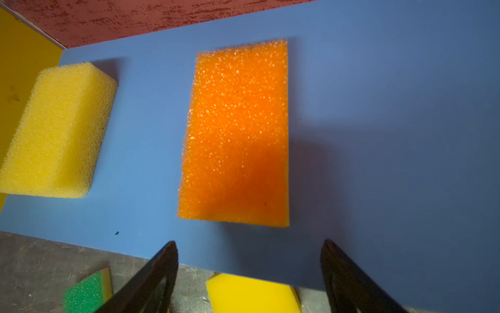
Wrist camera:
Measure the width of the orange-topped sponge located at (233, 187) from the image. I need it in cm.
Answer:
7 cm
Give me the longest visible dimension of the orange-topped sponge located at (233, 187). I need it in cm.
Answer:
11 cm
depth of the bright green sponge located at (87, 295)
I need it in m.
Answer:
0.26 m
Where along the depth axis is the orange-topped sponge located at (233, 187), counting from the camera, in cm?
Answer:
11 cm
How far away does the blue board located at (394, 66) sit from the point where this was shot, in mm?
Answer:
119 mm
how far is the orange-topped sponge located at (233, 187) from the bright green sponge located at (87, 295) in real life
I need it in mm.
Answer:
333 mm
